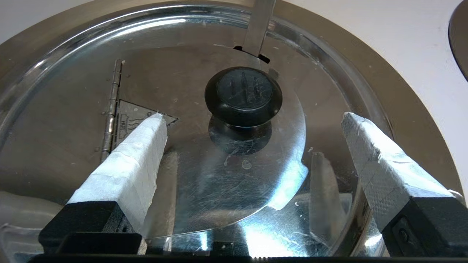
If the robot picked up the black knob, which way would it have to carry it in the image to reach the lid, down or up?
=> down
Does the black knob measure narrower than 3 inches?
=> Yes.
